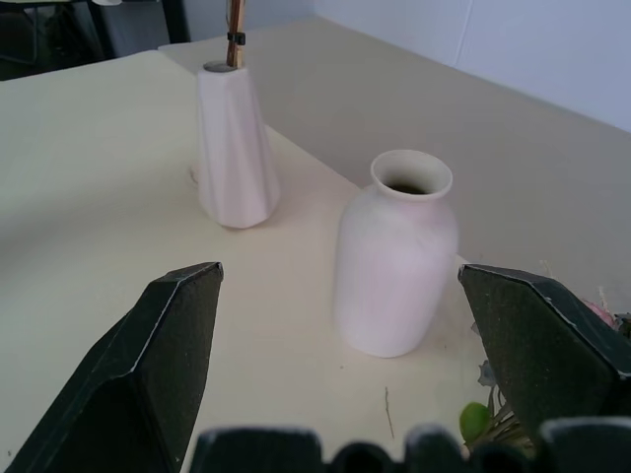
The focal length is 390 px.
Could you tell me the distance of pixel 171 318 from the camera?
0.070 meters

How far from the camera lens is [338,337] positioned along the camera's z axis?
12.03 inches

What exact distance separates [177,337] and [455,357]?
0.273 m

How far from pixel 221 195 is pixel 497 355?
307mm

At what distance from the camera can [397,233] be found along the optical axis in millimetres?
220

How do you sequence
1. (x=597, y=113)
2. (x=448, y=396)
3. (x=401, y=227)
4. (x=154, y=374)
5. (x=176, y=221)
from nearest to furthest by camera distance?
(x=154, y=374) < (x=401, y=227) < (x=448, y=396) < (x=176, y=221) < (x=597, y=113)

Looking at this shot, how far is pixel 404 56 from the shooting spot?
784mm

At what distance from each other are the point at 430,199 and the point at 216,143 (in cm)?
19.7

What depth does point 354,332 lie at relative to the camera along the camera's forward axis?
283mm

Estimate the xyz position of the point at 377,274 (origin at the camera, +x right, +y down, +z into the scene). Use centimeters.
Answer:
(4.0, 2.4, 23.8)

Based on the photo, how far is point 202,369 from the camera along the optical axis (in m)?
0.087

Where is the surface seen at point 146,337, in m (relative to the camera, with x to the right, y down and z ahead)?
(-0.027, 0.017, 0.064)

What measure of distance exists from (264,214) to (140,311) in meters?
0.315

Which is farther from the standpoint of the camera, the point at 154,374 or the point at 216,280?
the point at 216,280

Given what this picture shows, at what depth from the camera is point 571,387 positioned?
0.212 feet

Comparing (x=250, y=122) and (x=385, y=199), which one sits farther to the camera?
(x=250, y=122)

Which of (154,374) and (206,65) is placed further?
(206,65)

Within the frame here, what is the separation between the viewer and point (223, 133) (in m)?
0.322

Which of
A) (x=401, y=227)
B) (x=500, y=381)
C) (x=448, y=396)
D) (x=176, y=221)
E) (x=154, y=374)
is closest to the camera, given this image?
(x=154, y=374)

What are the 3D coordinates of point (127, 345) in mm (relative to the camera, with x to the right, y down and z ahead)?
(-30, 18, 62)

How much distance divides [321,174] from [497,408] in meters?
0.299

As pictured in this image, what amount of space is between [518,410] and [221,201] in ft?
1.047

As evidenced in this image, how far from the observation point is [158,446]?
0.065m
